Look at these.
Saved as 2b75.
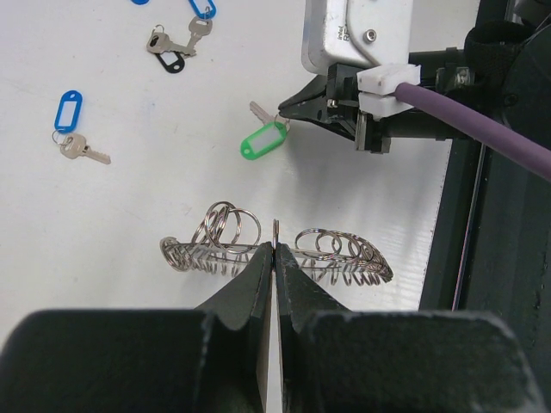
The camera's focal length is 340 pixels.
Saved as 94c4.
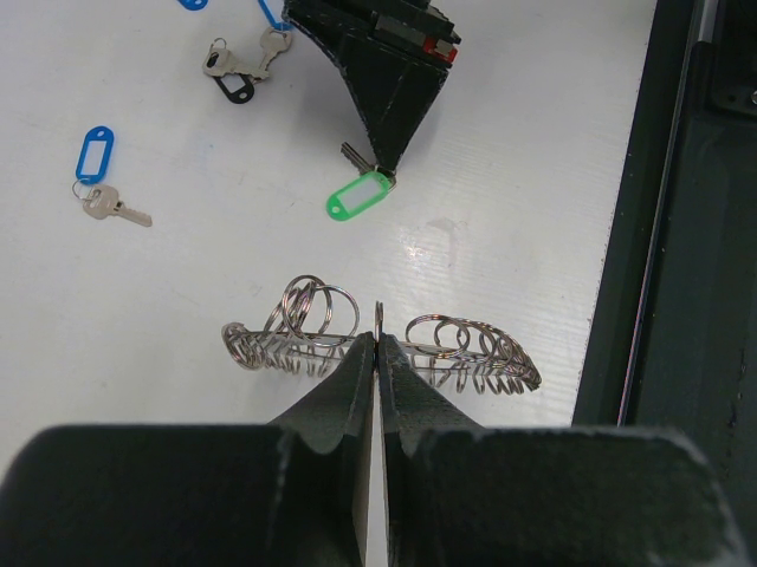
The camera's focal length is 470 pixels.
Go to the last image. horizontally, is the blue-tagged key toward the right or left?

left

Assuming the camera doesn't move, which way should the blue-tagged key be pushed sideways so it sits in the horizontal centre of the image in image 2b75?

right

